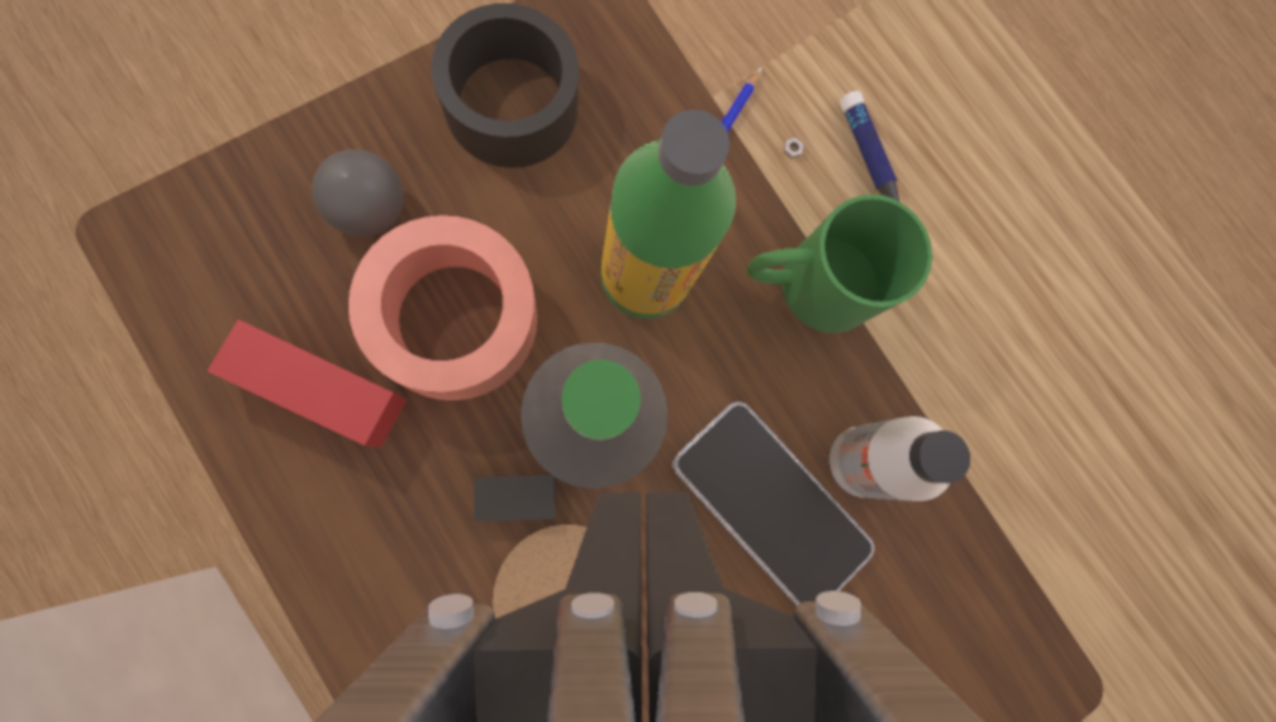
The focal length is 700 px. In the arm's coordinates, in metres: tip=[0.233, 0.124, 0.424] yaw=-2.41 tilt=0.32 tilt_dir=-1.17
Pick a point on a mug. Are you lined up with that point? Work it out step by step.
Mug: pixel (861, 259)
Going straight down, the gripper lands at: (588, 497)
Offset right in the image ≈ 0.202 m
Offset up in the image ≈ 0.172 m
Image right, in the arm's axes = (cos(yaw), sin(yaw)) = (cos(-2.41), sin(-2.41)) = (-0.744, -0.668)
Image up, in the arm's axes = (-sin(yaw), cos(yaw)) = (0.668, -0.744)
Move = offset right × image right + offset up × image up = 0.202 × (-0.744, -0.668) + 0.172 × (0.668, -0.744) = (-0.035, -0.263) m
New position = tip + move = (0.233, 0.124) + (-0.035, -0.263) = (0.198, -0.139) m
Distance to move = √((-0.035)² + (-0.263)²) = 0.265 m
Lined up (within 0.02 m)? 0.265 ≥ 0.02, so no
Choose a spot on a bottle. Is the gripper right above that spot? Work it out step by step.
Bottle: pixel (595, 414)
Going straight down, the gripper lands at: (588, 497)
Offset right in the image ≈ -0.003 m
Offset up in the image ≈ 0.038 m
Image right, in the arm's axes = (cos(yaw), sin(yaw)) = (cos(-2.41), sin(-2.41)) = (-0.744, -0.668)
Image up, in the arm's axes = (-sin(yaw), cos(yaw)) = (0.668, -0.744)
Move = offset right × image right + offset up × image up = -0.003 × (-0.744, -0.668) + 0.038 × (0.668, -0.744) = (0.028, -0.026) m
New position = tip + move = (0.233, 0.124) + (0.028, -0.026) = (0.261, 0.098) m
Distance to move = √(0.028² + (-0.026)²) = 0.038 m
Lined up (within 0.02 m)? 0.038 ≥ 0.02, so no
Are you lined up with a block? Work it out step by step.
Block: pixel (513, 498)
Going straight down, the gripper lands at: (588, 497)
Offset right in the image ≈ -0.049 m
Offset up in the image ≈ 0.001 m
Image right, in the arm's axes = (cos(yaw), sin(yaw)) = (cos(-2.41), sin(-2.41)) = (-0.744, -0.668)
Image up, in the arm's axes = (-sin(yaw), cos(yaw)) = (0.668, -0.744)
Move = offset right × image right + offset up × image up = -0.049 × (-0.744, -0.668) + 0.001 × (0.668, -0.744) = (0.037, 0.032) m
New position = tip + move = (0.233, 0.124) + (0.037, 0.032) = (0.270, 0.156) m
Distance to move = √(0.037² + 0.032²) = 0.049 m
Lined up (within 0.02 m)? 0.049 ≥ 0.02, so no
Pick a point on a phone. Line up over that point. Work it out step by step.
Phone: pixel (772, 506)
Going straight down, the gripper lands at: (588, 497)
Offset right in the image ≈ 0.126 m
Offset up in the image ≈ -0.007 m
Image right, in the arm's axes = (cos(yaw), sin(yaw)) = (cos(-2.41), sin(-2.41)) = (-0.744, -0.668)
Image up, in the arm's axes = (-sin(yaw), cos(yaw)) = (0.668, -0.744)
Move = offset right × image right + offset up × image up = 0.126 × (-0.744, -0.668) + (-0.007) × (0.668, -0.744) = (-0.098, -0.079) m
New position = tip + move = (0.233, 0.124) + (-0.098, -0.079) = (0.135, 0.045) m
Distance to move = √((-0.098)² + (-0.079)²) = 0.126 m
Lined up before moving (within 0.02 m)? 0.126 ≥ 0.02, so no
